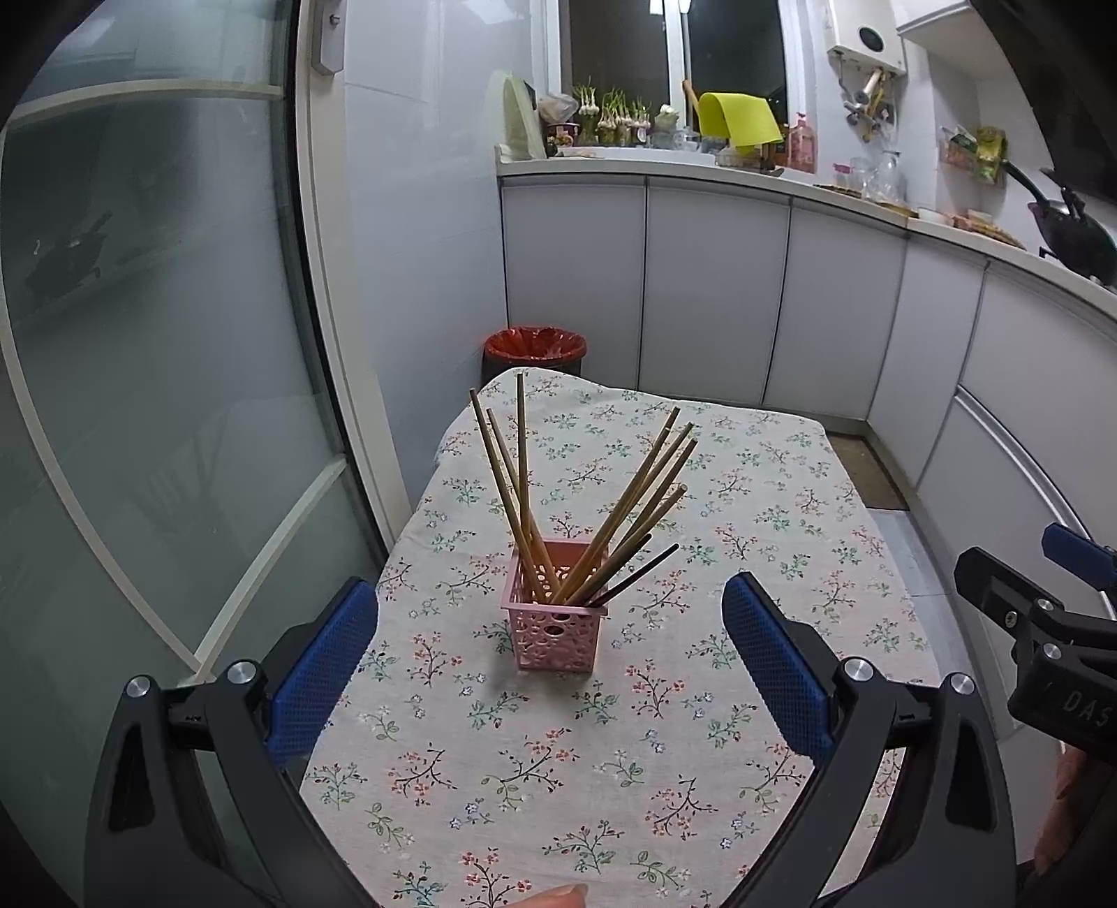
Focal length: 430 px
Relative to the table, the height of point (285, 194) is 38.6 cm.
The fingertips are 24.6 cm off the table.
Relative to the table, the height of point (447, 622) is 0.0 cm.
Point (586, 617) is 8.9 cm above the table.
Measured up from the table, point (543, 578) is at 7.0 cm.
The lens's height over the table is 35.0 cm.
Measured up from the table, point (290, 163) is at 41.2 cm.
